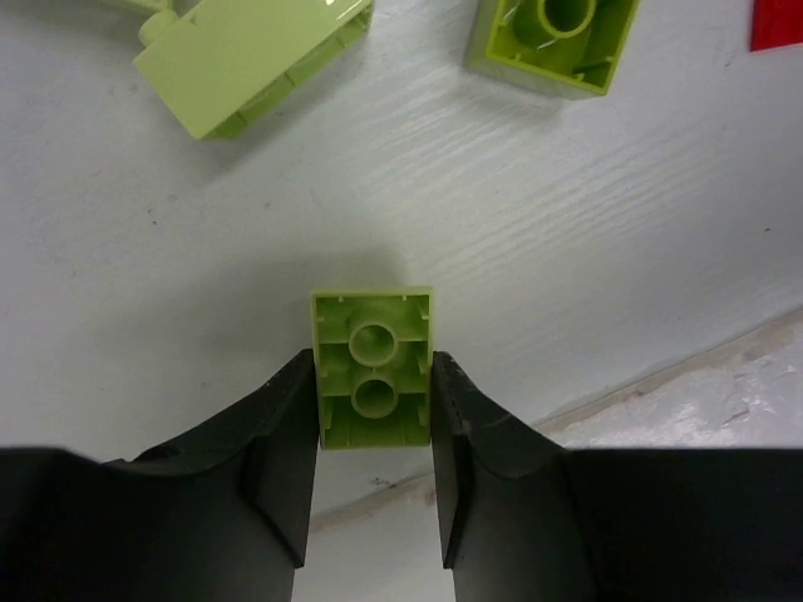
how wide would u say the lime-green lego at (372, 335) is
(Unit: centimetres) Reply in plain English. The lime-green lego at (372, 335) is roughly 3.0 cm across.
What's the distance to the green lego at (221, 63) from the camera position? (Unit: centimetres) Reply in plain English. From where the picture was taken, the green lego at (221, 63) is about 9.7 cm away.
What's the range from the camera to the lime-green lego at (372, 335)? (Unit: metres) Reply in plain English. The lime-green lego at (372, 335) appears at a camera distance of 0.131 m.
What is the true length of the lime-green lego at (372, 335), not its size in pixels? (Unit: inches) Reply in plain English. At its longest, the lime-green lego at (372, 335) measures roughly 1.7 in.
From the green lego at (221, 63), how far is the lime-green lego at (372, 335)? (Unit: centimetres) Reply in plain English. The real-world distance between the green lego at (221, 63) and the lime-green lego at (372, 335) is approximately 7.1 cm.
